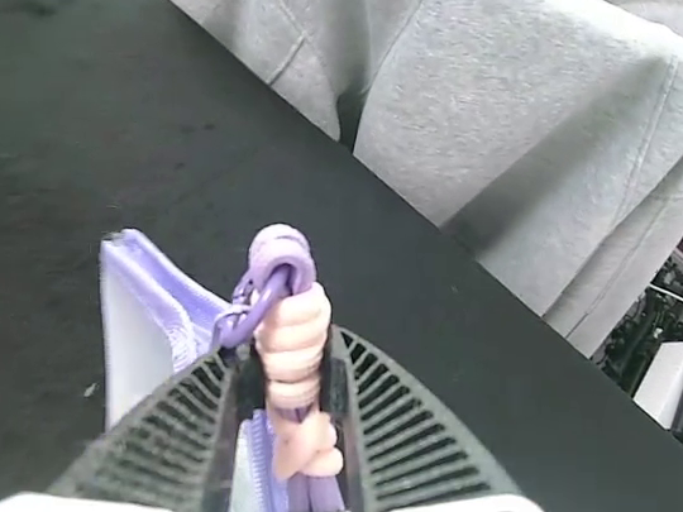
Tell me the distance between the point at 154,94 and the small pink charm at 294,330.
Estimated: 44.9 centimetres.
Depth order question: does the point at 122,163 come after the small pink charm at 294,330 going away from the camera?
Yes
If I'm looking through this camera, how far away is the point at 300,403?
Roughly 13.3 centimetres from the viewpoint.
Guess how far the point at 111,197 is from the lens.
About 44.3 centimetres.
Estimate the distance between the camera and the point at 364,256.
The depth is 48.2 centimetres.
